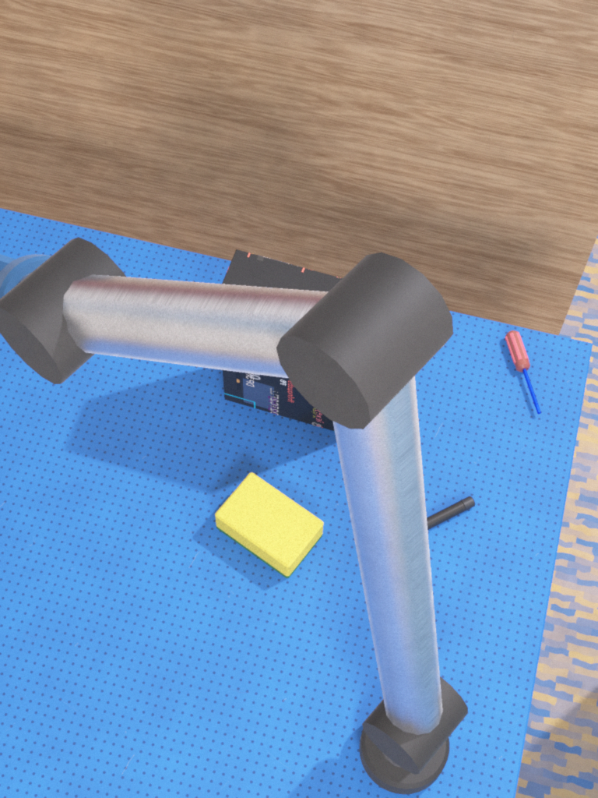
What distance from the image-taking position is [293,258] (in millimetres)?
2062

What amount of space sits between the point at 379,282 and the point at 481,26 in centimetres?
98.0

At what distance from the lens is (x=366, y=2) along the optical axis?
153.9 centimetres

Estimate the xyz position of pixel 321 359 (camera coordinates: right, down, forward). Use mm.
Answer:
(12, -20, 636)

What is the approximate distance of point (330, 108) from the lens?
1723 mm

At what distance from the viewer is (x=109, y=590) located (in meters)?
1.30

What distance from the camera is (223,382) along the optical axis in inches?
54.22

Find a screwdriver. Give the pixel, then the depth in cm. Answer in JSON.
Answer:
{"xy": [520, 360], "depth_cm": 142.7}

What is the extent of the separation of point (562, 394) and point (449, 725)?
47.6 centimetres

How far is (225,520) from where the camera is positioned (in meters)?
1.30

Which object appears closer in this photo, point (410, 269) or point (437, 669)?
point (410, 269)

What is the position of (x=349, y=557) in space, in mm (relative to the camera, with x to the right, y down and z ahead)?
(54, 171, 1324)

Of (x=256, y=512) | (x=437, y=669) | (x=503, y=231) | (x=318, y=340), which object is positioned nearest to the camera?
(x=318, y=340)

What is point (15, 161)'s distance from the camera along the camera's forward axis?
2.03m

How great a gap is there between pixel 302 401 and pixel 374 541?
56.6 centimetres

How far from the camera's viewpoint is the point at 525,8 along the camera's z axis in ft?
4.86

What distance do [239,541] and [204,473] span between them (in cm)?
9.6

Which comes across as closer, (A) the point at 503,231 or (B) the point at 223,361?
(B) the point at 223,361
